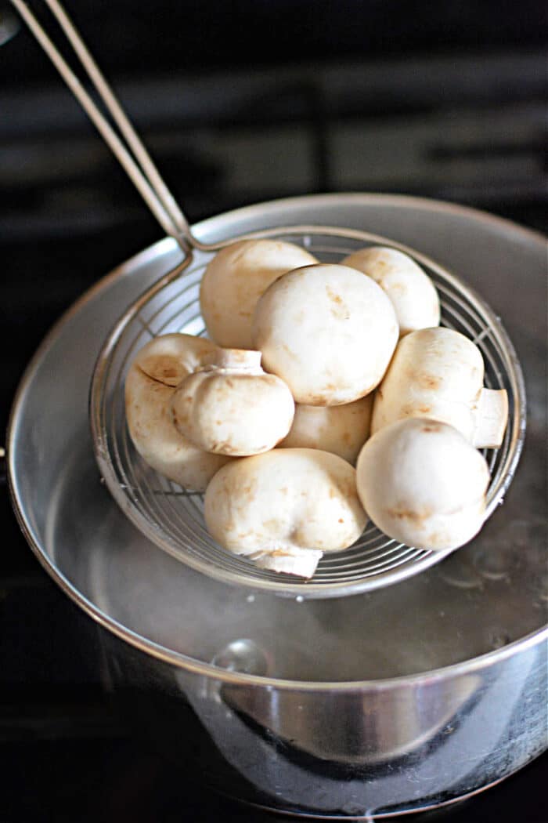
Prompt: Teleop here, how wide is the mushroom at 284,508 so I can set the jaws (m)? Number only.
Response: 0.047

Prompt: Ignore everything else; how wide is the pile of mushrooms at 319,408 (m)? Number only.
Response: 0.114

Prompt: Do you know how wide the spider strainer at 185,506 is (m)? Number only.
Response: 0.130

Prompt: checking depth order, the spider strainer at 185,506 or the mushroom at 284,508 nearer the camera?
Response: mushroom

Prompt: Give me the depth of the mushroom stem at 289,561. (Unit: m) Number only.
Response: 0.385

